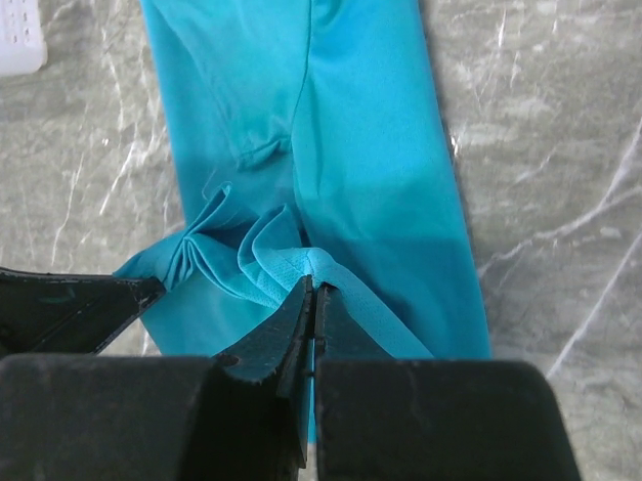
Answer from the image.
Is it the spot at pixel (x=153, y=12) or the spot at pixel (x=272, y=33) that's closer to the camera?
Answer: spot at pixel (x=272, y=33)
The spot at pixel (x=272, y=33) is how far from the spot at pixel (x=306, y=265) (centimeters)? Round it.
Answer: 17
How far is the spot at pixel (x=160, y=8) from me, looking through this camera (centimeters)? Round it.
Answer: 29
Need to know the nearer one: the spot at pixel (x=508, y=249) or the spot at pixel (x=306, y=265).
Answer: spot at pixel (x=306, y=265)
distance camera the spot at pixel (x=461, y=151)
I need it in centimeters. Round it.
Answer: 22
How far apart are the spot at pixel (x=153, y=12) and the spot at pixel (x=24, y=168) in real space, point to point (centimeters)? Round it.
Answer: 24
